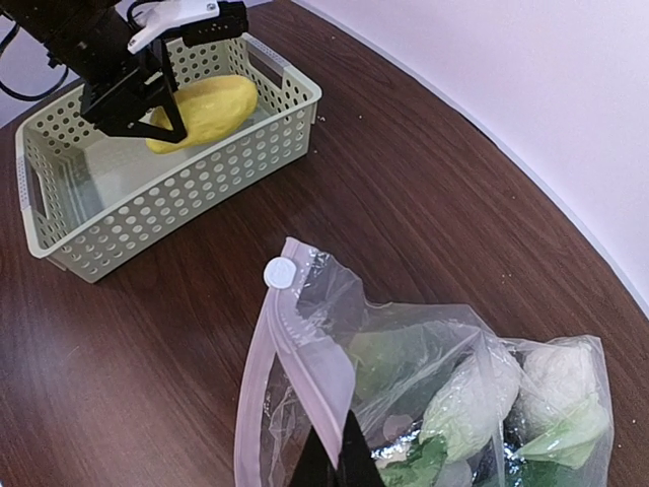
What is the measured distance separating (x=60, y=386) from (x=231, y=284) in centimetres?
19.8

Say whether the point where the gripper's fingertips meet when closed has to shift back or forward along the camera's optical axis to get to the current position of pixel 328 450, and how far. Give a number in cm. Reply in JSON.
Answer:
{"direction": "back", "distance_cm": 2.3}

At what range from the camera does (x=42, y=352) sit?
0.240m

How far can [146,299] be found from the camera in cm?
27.9

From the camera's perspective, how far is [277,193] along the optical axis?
13.53 inches

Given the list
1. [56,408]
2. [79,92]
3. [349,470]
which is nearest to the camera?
[349,470]

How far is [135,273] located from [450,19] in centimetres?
49.6

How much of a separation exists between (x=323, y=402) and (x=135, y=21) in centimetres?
28.0

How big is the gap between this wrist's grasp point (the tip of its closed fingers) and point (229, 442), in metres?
0.191

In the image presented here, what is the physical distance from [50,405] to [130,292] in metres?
0.141

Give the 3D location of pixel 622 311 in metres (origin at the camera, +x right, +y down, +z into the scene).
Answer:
(0.358, 0.086, 0.309)

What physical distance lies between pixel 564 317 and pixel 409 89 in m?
0.355

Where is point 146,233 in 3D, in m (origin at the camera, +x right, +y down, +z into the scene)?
(-0.166, -0.007, 0.282)

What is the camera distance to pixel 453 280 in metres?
0.314

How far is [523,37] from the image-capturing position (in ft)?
1.054

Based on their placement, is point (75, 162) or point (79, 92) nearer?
point (79, 92)

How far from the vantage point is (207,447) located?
0.227 metres

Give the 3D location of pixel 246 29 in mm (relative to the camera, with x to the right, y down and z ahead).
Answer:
(-65, -167, 231)

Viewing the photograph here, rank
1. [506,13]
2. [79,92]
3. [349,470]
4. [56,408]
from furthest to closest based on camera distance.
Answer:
[506,13] > [79,92] > [56,408] > [349,470]

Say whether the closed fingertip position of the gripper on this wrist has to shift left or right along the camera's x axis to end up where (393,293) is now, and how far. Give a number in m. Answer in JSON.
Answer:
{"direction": "right", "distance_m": 0.056}

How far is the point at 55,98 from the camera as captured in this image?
0.410 meters

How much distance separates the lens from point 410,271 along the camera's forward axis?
0.315 m

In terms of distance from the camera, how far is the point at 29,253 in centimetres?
28.6

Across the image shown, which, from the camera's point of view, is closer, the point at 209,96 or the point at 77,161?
the point at 209,96

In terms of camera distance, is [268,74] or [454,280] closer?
[454,280]

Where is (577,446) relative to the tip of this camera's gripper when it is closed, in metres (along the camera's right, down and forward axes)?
(0.165, 0.083, 0.068)

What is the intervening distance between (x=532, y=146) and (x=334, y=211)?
29.2 centimetres
